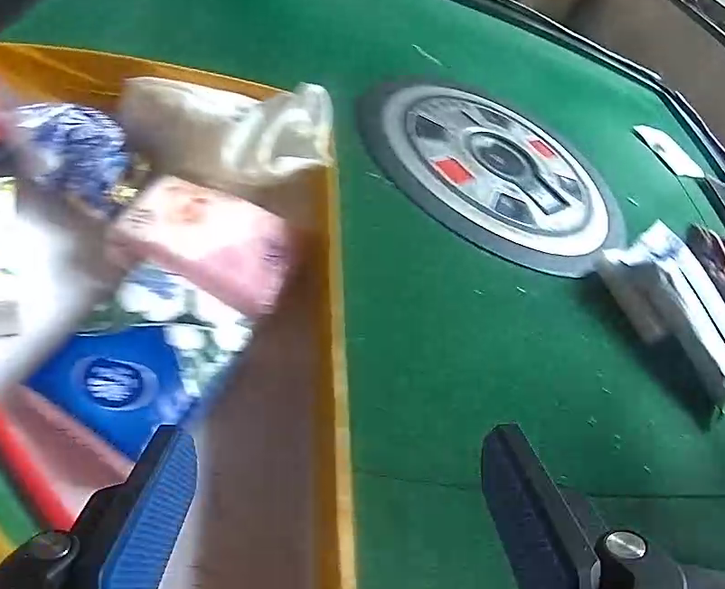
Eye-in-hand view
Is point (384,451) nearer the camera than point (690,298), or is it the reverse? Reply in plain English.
That would be point (384,451).
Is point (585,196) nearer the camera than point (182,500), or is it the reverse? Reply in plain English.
That would be point (182,500).
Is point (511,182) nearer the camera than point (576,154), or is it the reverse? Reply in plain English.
That would be point (511,182).
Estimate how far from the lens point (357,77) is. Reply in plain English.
Approximately 15.9in.
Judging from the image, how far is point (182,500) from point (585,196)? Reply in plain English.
approx 15.5in
